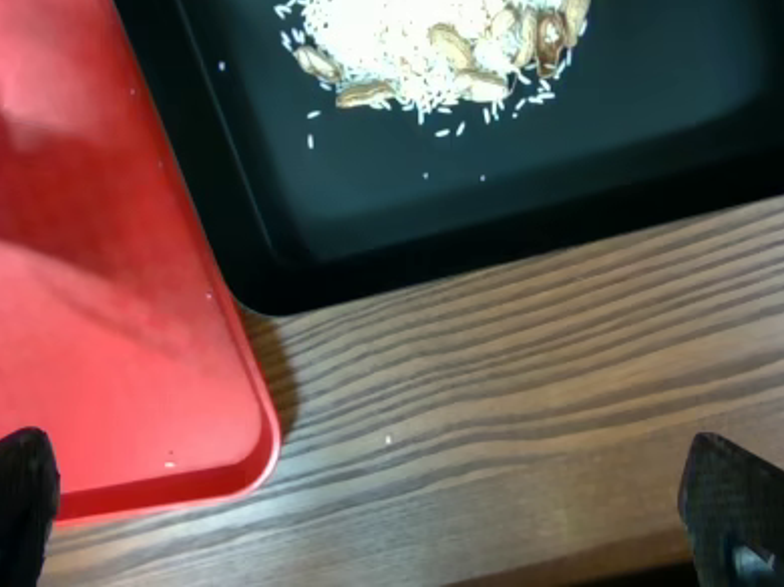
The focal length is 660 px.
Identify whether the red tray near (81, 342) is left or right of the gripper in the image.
To line up with the red tray near (81, 342), the gripper must shift left.

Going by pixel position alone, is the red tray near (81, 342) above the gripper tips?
Yes.

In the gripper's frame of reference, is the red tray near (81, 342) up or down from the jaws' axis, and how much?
For the arm to point straight at the red tray near (81, 342), its up/down shift in the end effector's frame is 143 mm down.

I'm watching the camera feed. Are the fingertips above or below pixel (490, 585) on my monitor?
In the picture, the fingertips are above pixel (490, 585).

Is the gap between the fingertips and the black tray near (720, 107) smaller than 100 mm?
No

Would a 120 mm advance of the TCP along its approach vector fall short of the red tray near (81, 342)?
Yes

